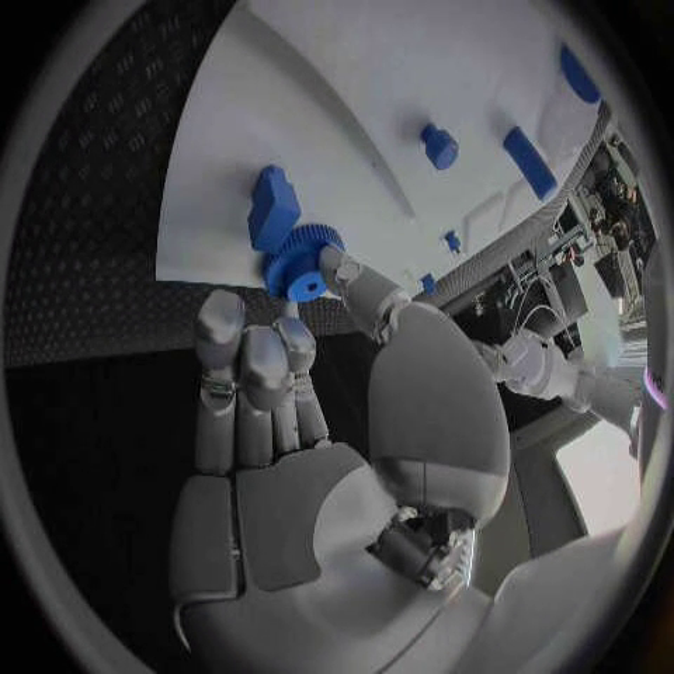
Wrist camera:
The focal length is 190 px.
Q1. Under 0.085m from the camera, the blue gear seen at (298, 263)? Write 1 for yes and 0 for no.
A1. 0

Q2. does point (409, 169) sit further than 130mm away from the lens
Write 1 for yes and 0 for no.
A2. 0

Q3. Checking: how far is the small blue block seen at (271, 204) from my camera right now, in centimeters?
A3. 5.9cm

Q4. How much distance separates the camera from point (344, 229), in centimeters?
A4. 12.5cm

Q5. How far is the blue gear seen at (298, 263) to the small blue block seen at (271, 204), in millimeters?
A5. 54mm

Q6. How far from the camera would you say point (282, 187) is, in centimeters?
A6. 6.4cm

